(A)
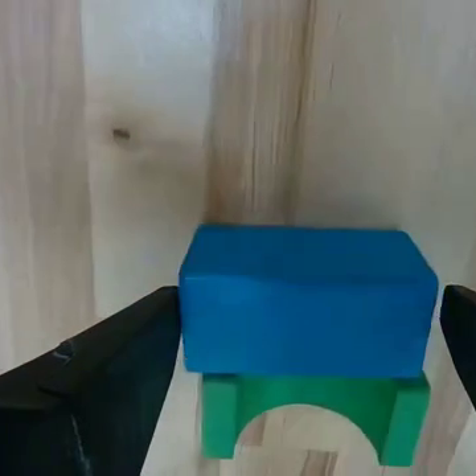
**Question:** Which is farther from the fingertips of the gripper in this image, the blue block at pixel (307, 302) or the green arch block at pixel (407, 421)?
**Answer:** the green arch block

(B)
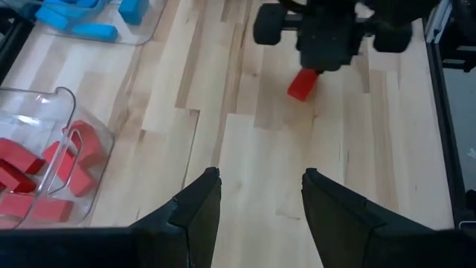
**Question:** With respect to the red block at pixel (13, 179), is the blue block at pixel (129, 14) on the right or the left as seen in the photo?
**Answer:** right

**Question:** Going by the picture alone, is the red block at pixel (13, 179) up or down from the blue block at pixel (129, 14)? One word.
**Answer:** down

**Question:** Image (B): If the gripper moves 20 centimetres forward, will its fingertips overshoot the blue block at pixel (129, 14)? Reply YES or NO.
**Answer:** NO

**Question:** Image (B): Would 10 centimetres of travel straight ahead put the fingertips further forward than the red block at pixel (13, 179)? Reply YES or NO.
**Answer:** NO

